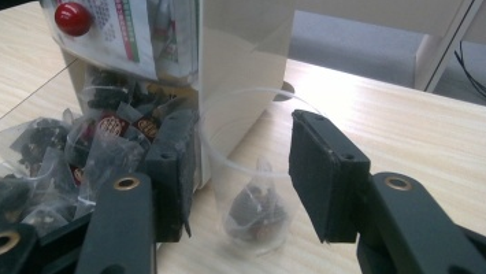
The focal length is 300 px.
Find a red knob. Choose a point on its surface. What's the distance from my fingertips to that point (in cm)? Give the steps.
Where the fingertips would meet: at (239, 129), depth ≈ 11.2 cm
Red knob: at (73, 18), depth ≈ 15.0 cm
Forward = object depth − fingertip depth = 15.0 − 11.2 = 3.8 cm
Right of the fingertips ≈ -8.1 cm
Down from the fingertips ≈ -5.4 cm
Total distance = √(forward² + right² + down²) = √(3.8² + (-8.1)² + (-5.4)²) = 10.5 cm
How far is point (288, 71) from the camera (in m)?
0.390
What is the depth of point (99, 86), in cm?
20.9
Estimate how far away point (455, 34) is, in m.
1.241
